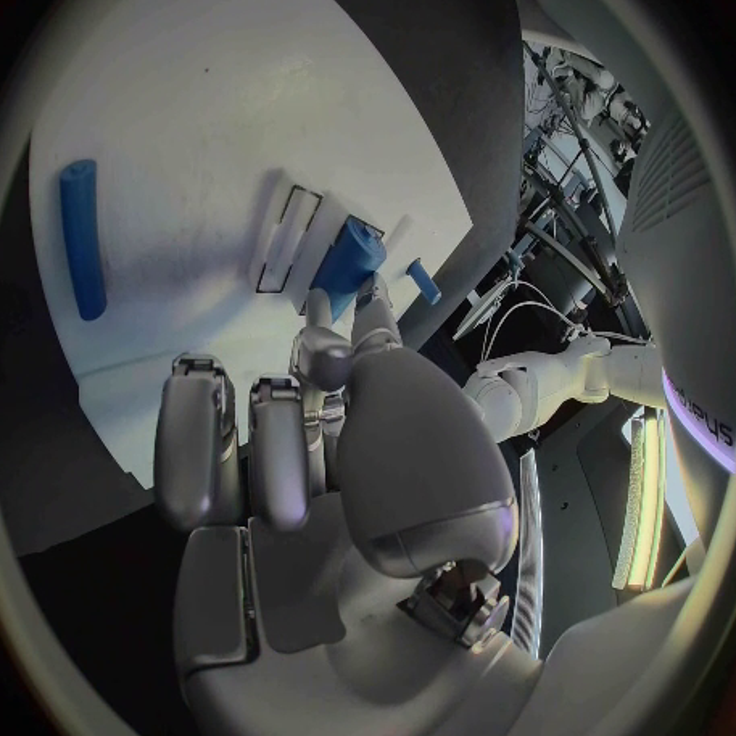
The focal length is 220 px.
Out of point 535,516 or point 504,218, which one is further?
point 535,516

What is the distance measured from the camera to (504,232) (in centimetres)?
41.1

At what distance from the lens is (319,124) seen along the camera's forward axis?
7.4cm

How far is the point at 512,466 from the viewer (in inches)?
92.48

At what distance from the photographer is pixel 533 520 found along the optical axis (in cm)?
169.4

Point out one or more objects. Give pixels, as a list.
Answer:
- long blue rod (81, 240)

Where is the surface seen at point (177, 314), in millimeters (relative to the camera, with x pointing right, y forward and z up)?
(-107, 92, 24)

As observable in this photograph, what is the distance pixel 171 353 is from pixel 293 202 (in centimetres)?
10.9

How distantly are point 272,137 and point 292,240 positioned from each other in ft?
0.145

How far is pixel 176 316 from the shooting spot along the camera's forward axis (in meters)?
0.092

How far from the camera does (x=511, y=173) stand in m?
0.220

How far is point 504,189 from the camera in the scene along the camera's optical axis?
248 mm

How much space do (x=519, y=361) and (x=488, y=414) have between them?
10.9cm

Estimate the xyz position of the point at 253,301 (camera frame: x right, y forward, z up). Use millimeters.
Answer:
(-76, 130, 35)

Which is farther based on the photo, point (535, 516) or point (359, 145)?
point (535, 516)

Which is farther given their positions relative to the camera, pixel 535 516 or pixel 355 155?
pixel 535 516

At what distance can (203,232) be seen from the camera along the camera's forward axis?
0.245 ft

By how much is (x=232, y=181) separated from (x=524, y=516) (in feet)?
9.563
